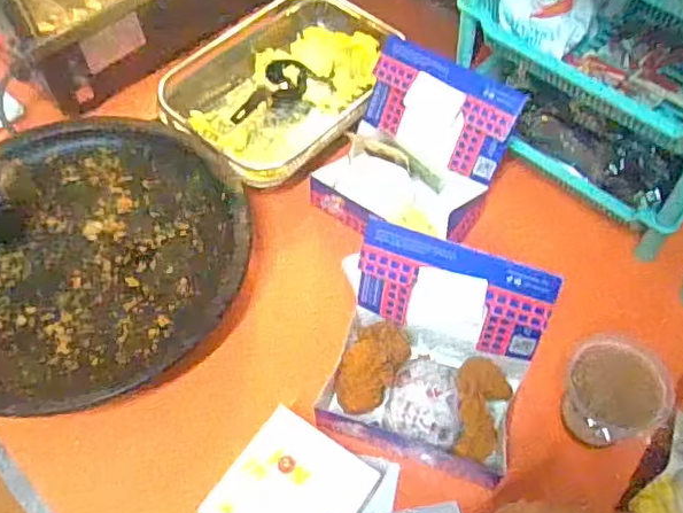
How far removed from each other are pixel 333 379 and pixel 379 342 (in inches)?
2.22

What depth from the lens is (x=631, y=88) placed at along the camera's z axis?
25.24 inches

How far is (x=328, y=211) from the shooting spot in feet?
2.451

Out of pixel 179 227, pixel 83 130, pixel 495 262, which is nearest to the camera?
pixel 495 262

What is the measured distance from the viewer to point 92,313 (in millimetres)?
660

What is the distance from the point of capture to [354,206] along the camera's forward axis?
723 millimetres

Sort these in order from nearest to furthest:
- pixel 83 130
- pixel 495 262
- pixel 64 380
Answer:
pixel 495 262
pixel 64 380
pixel 83 130

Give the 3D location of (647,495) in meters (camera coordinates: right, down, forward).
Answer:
(0.272, 0.211, 0.566)

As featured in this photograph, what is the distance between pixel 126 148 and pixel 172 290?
0.207 m

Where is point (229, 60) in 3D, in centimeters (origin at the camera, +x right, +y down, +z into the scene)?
(-14.7, -25.9, 84.7)

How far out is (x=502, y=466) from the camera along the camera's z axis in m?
0.585

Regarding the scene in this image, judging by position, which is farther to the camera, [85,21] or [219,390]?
[85,21]

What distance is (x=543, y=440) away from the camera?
1.992 ft

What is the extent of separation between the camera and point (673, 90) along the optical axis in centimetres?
63.7

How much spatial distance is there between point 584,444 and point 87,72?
701 millimetres

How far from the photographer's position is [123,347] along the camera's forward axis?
2.088 ft

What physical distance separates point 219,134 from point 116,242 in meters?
0.198

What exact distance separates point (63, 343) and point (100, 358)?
4.1cm

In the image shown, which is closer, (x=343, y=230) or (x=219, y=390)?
(x=219, y=390)

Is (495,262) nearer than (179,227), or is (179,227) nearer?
(495,262)

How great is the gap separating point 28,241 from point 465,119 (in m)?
0.483

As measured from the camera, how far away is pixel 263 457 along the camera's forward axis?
56.8 centimetres

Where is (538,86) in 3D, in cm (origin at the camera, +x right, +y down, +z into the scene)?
(24.0, -20.6, 75.9)
